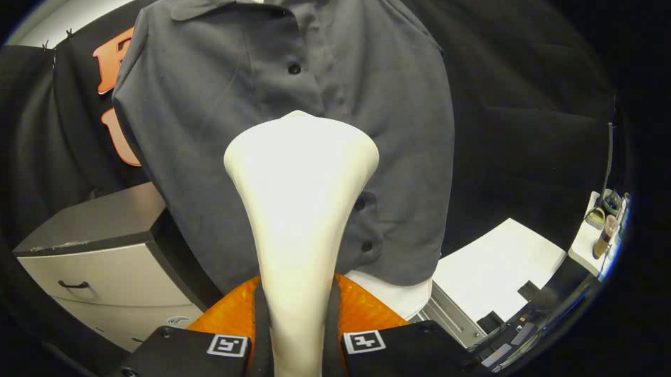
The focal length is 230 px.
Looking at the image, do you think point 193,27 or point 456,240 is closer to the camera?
point 193,27

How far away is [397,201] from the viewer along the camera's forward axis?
12.29 inches

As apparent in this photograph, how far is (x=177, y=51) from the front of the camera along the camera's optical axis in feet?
0.595

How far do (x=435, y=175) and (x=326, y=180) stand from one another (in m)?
0.238

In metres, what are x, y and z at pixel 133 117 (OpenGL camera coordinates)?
(-0.207, 0.086, -0.161)

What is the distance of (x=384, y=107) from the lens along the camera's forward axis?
0.280 m

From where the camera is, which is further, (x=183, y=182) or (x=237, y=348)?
(x=183, y=182)

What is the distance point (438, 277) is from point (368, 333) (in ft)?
2.392

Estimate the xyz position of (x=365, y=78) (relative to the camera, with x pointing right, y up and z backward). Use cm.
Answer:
(4.4, 16.0, -26.6)

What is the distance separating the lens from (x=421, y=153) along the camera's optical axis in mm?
301

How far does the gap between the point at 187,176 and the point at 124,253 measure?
6.49 inches

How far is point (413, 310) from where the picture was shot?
1.126 ft

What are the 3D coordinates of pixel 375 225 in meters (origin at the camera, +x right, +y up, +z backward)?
(0.056, -0.057, -0.307)

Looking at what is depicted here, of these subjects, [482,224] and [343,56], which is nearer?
[343,56]

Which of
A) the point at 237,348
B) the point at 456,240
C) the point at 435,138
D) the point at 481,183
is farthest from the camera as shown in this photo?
the point at 456,240

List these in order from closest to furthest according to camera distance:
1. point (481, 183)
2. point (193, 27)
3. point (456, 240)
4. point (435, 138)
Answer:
point (193, 27) < point (435, 138) < point (481, 183) < point (456, 240)

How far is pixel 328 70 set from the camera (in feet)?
0.809

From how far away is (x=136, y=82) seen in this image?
16.0 cm

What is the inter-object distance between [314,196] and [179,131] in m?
0.201

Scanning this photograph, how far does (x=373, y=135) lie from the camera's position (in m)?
0.286

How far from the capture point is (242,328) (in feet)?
0.246

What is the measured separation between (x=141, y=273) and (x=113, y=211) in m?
0.182

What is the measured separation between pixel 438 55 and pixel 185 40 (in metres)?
0.344
